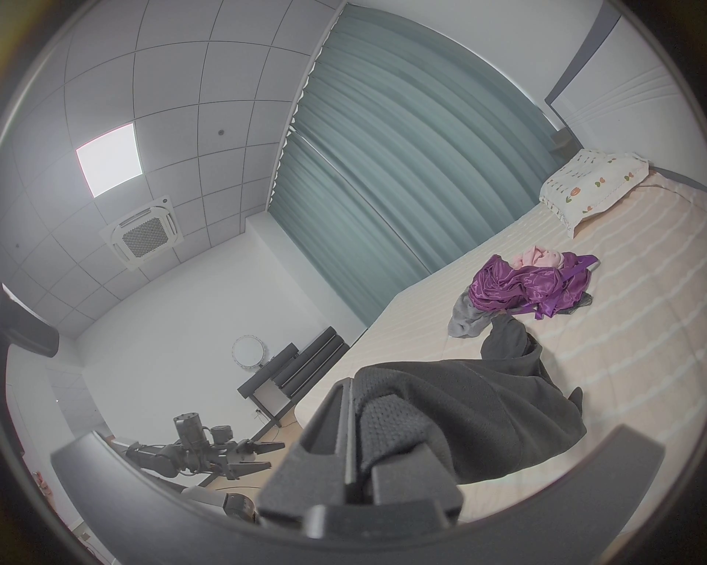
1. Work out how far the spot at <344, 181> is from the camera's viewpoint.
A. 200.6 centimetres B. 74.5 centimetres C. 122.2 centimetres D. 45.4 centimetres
A. 200.6 centimetres
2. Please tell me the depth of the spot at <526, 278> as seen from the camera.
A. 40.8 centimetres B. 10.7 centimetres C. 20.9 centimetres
A. 40.8 centimetres
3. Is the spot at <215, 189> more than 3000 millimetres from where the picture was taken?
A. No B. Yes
A. No
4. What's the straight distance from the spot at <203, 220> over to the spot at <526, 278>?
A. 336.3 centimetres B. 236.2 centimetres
A. 336.3 centimetres
